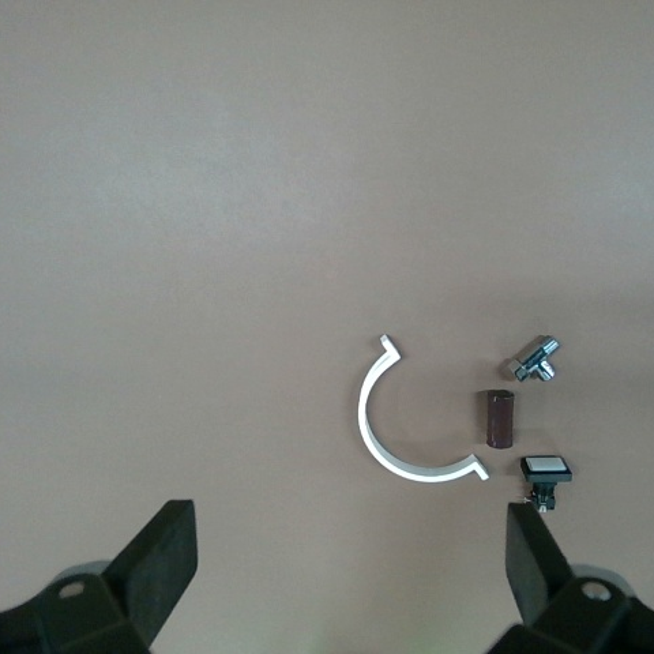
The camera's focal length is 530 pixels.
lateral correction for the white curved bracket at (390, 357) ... right
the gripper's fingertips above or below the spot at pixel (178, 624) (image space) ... above
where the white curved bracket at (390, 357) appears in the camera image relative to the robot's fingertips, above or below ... above
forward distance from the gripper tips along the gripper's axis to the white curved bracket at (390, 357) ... 41.6 cm
